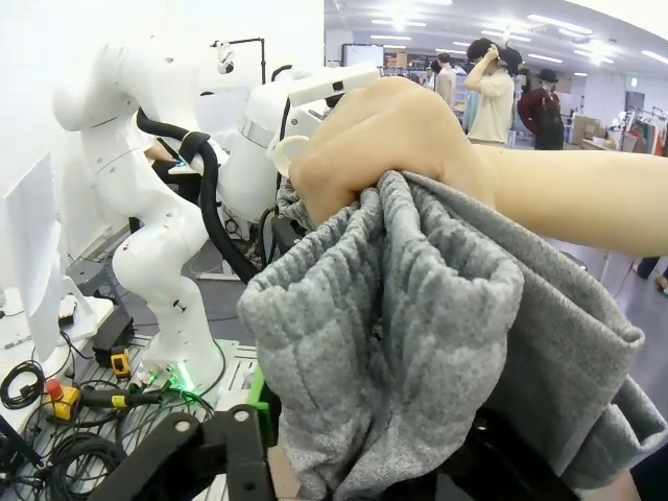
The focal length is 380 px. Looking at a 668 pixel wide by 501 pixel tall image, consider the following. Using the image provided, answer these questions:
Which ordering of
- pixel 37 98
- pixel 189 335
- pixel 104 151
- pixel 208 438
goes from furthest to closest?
pixel 37 98 > pixel 189 335 > pixel 104 151 > pixel 208 438

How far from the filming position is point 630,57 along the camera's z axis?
4.305 m

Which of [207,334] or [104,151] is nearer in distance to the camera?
[104,151]

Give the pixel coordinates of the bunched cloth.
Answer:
(418, 335)

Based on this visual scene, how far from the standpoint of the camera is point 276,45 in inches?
143.96

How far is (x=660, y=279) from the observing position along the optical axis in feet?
8.019

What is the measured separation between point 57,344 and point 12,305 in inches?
15.23

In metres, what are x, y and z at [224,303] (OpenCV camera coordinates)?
(-0.768, 0.300, 2.566)

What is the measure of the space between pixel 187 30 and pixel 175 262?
4.206m

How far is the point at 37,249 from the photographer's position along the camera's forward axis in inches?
27.12

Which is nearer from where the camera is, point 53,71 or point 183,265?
point 183,265

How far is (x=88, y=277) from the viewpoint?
186.6 centimetres

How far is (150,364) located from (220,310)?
5.714ft

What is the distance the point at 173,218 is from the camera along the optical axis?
69.2cm

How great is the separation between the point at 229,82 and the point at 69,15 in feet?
5.392

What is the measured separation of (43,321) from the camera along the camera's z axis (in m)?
0.622

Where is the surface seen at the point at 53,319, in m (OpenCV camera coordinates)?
(-0.640, 0.136, 0.686)

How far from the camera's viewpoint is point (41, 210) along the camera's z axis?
30.35 inches
